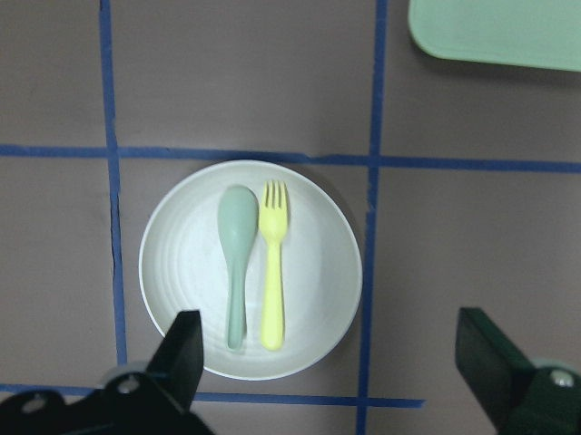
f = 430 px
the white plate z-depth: 40 cm
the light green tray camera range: 36 cm
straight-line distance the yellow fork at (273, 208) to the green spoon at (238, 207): 3 cm
